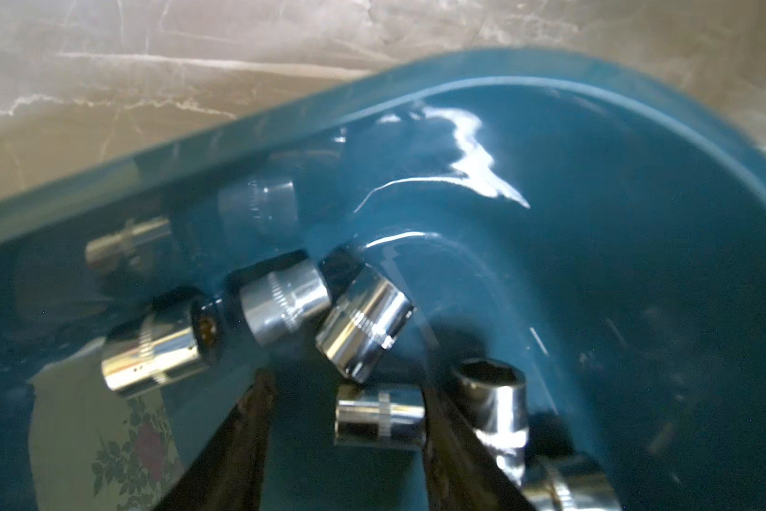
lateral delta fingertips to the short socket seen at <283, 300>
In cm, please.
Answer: Left: 1.5 centimeters.
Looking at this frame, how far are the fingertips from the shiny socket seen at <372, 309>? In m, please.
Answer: 0.032 meters.
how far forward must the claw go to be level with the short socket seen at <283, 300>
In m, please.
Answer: 0.005 meters.
